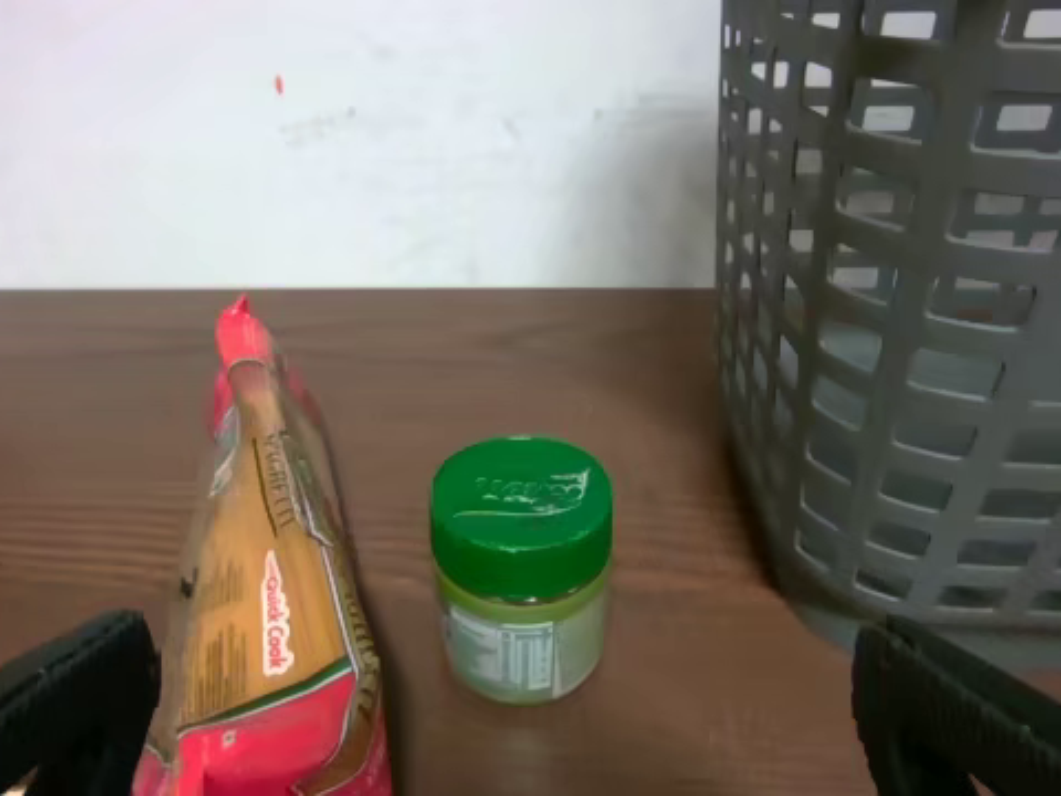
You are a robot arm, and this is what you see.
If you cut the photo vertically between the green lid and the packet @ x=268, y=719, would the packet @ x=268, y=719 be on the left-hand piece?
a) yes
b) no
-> a
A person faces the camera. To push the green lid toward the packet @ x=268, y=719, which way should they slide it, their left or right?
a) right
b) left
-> a
